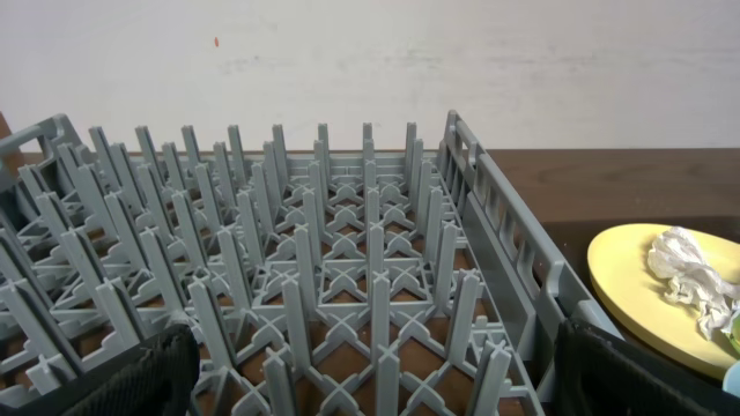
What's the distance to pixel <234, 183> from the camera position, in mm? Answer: Around 462mm
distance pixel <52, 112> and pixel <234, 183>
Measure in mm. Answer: Around 354mm
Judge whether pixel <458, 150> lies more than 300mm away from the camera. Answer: Yes
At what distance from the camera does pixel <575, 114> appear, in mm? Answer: Around 592mm
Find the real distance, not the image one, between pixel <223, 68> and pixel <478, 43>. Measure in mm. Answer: Around 368mm
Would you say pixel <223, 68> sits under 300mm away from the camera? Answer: No
